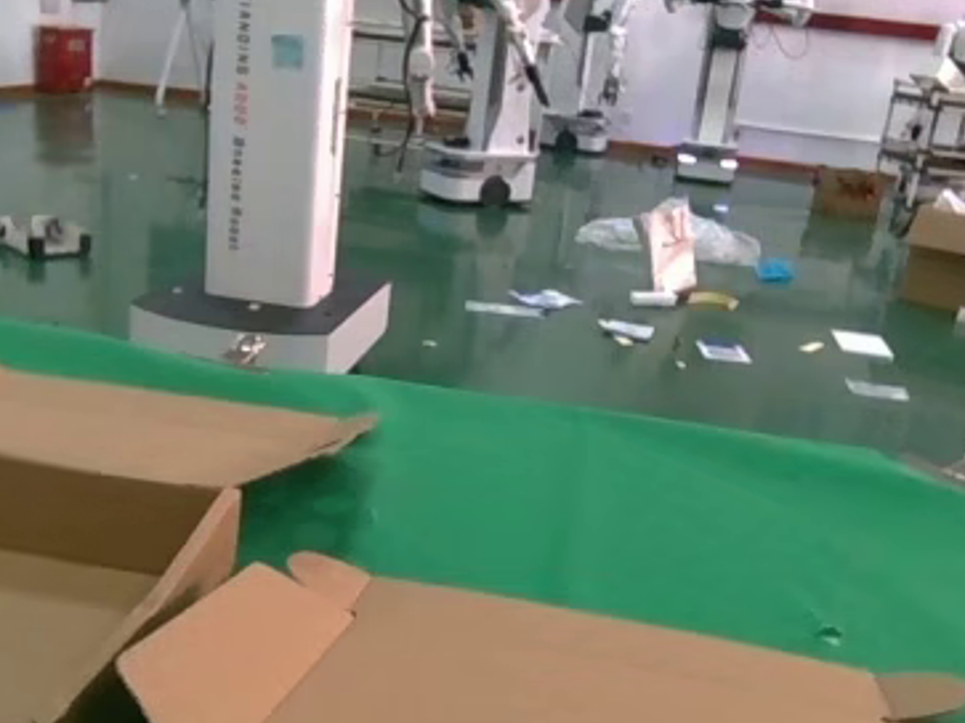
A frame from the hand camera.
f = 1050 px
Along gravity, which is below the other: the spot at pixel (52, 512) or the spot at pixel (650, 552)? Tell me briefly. The one that's lower is the spot at pixel (650, 552).
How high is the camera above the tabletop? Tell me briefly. The lens's height over the tabletop is 27.0 cm.
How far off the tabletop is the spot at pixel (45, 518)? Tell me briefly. The spot at pixel (45, 518) is 1.9 cm above the tabletop.
